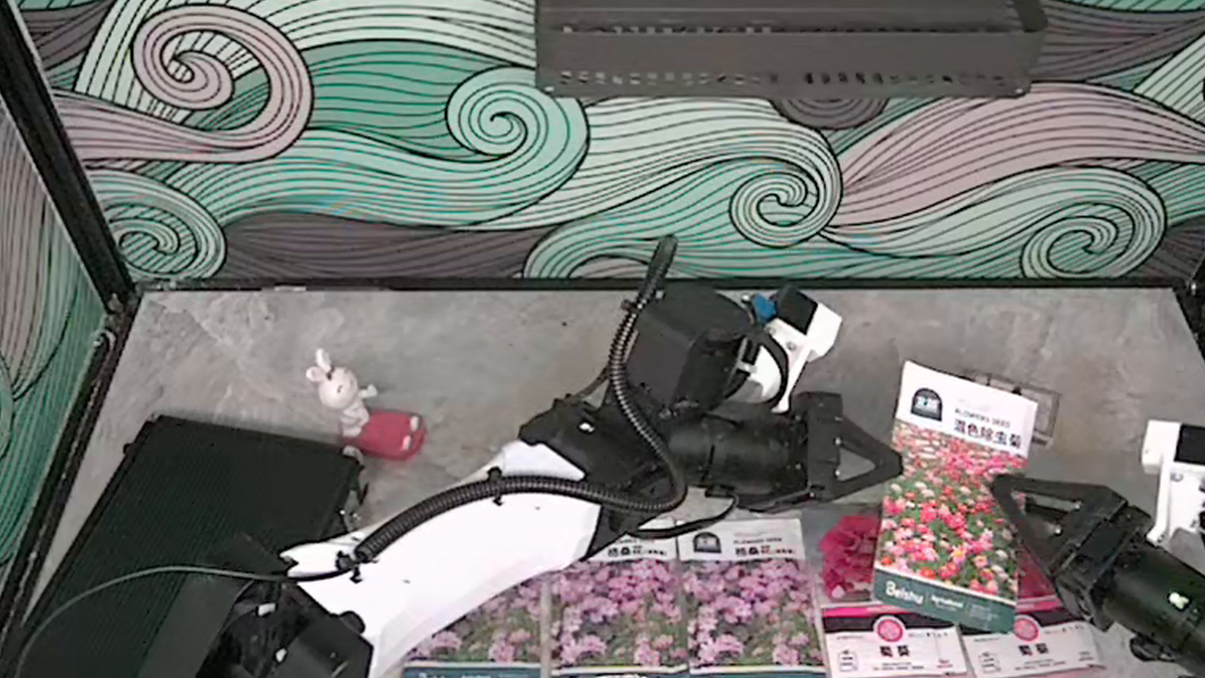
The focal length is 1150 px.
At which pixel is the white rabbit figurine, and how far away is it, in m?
(340, 386), 1.047 m
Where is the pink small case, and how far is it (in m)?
(386, 432), 1.102 m
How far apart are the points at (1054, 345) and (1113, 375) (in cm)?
6.4
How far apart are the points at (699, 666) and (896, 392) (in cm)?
29.1
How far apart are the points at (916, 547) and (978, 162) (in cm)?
53.0
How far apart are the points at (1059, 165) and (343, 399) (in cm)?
74.3
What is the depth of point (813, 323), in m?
0.785
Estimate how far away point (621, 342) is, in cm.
68.6
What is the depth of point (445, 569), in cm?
55.0
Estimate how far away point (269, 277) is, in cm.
127.1
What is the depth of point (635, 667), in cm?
94.5
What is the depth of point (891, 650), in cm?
95.8
